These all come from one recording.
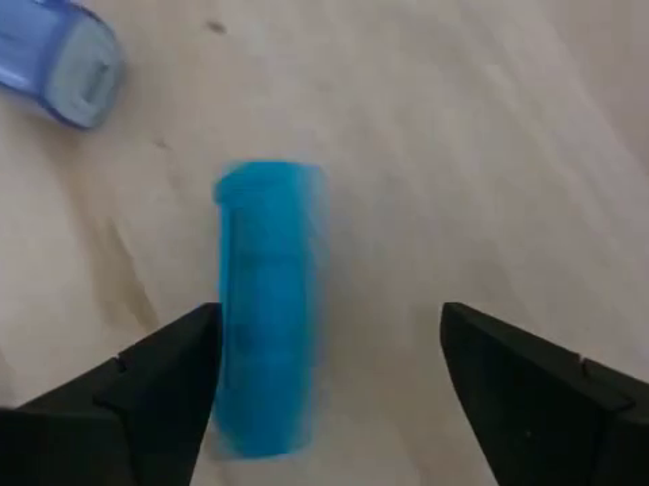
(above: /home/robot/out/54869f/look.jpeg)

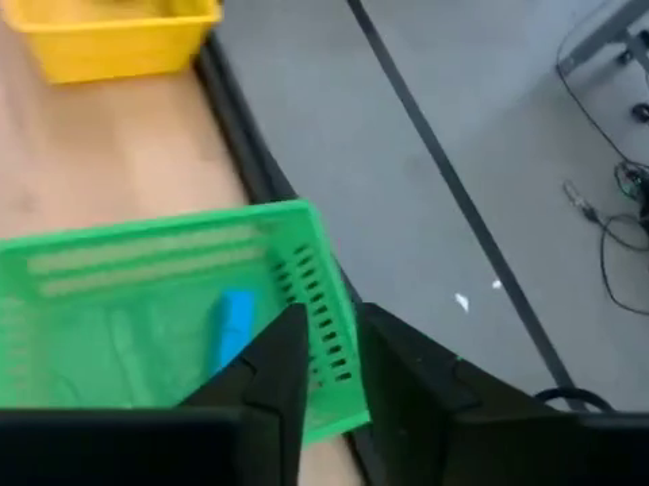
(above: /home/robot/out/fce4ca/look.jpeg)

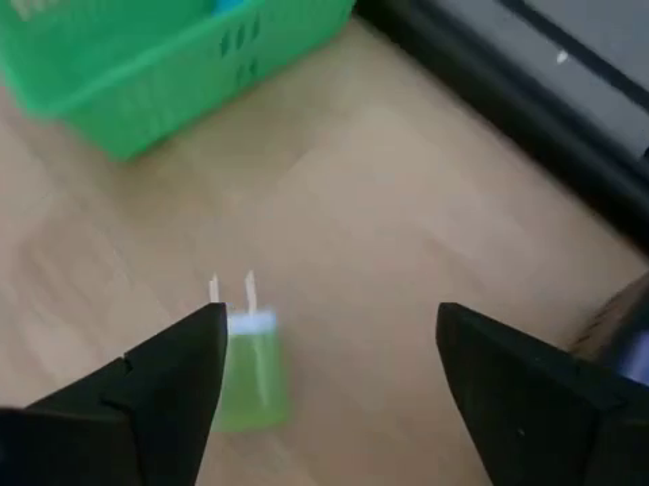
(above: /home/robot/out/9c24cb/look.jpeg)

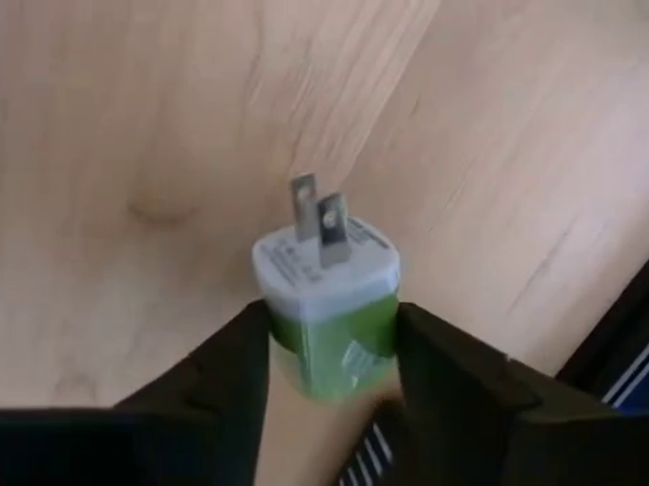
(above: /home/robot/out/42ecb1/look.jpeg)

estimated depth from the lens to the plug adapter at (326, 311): 8.8 centimetres.
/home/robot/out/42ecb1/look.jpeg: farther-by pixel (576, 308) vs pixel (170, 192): 9.7 centimetres.
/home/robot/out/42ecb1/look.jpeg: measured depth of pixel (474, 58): 11.2 centimetres.
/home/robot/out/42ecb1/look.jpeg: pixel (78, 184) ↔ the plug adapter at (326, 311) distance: 5.5 centimetres.
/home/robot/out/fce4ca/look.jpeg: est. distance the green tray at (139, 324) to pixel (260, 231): 7.6 centimetres.
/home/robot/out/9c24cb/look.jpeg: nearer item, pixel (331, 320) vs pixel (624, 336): Pixel (624, 336).
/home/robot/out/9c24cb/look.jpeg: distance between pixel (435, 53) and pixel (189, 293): 14.7 centimetres.
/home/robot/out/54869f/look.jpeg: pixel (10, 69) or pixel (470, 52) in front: Pixel (10, 69).
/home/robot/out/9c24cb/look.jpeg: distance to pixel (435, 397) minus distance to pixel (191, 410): 8.2 centimetres.
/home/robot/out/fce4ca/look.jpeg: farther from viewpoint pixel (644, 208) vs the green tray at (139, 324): Pixel (644, 208).
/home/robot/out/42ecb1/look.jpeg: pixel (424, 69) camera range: 10.7 centimetres.
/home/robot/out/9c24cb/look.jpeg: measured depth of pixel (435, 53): 19.7 centimetres.
